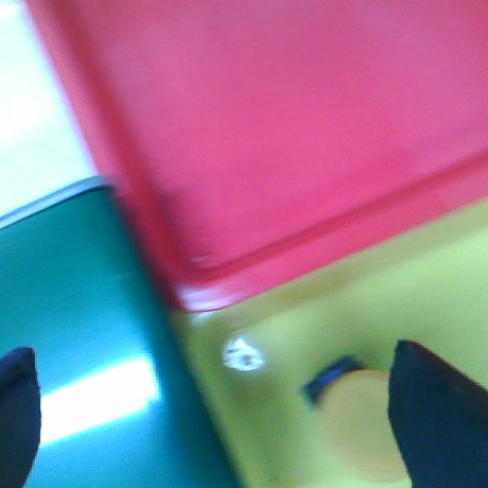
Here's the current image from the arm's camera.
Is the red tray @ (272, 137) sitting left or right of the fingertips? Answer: right
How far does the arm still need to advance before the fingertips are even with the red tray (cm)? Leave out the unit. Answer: 19.2
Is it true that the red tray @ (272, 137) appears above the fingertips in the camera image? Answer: yes
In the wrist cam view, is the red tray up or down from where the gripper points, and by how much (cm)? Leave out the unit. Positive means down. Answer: -2.4
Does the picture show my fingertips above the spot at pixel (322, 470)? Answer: yes
